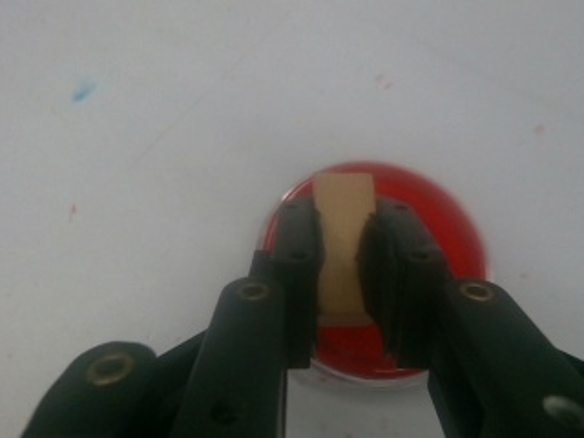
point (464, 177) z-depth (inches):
6
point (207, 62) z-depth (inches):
7
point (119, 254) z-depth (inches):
6
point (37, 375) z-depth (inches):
5
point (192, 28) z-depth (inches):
8
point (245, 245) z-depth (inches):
6
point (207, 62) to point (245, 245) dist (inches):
4
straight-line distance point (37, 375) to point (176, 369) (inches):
4
